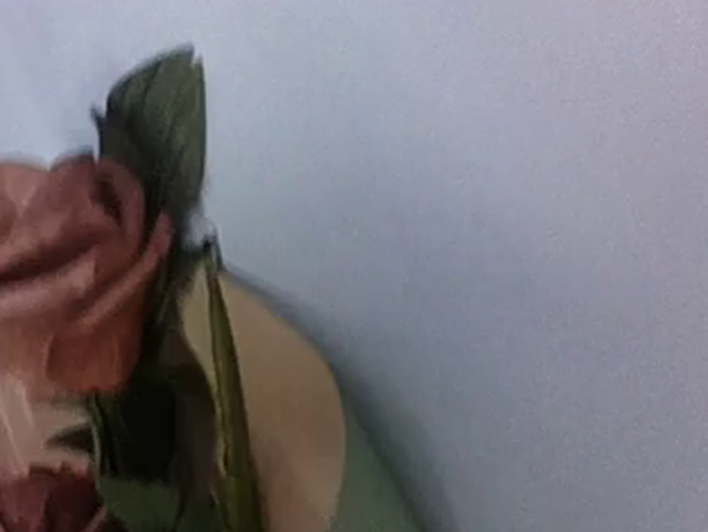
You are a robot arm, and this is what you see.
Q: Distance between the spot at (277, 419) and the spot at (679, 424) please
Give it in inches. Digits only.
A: 2
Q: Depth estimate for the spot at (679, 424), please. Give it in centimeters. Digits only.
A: 7
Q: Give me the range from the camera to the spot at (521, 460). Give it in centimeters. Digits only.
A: 8
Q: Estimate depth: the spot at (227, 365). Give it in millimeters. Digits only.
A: 103
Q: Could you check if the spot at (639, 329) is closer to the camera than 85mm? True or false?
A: True
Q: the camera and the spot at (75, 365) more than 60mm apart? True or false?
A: True
